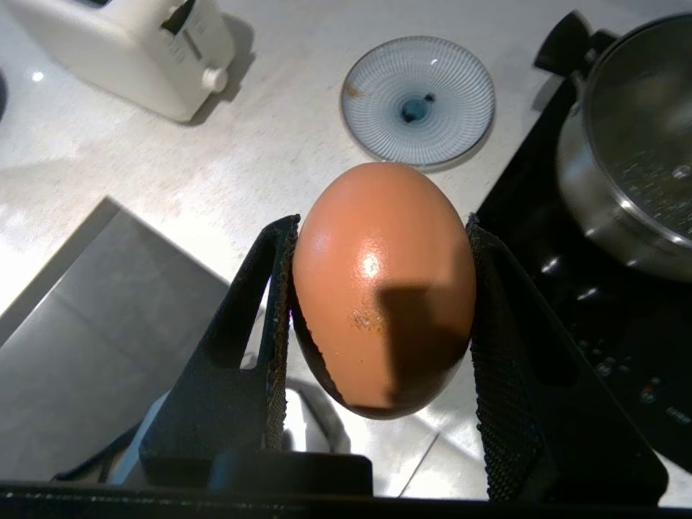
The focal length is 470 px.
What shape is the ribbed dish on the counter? The ribbed dish is round.
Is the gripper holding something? Yes, the gripper is holding something between its two fingers.
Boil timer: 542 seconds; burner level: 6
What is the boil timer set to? 542 seconds
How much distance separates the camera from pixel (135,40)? 45.3 cm
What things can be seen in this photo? A brown egg, a black gripper, a toaster, a ribbed plate, a pot and a black cooktop on a pale counter can be seen.
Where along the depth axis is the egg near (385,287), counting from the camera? 8.9 cm
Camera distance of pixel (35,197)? 58.2 cm
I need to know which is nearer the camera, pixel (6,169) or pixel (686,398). pixel (686,398)
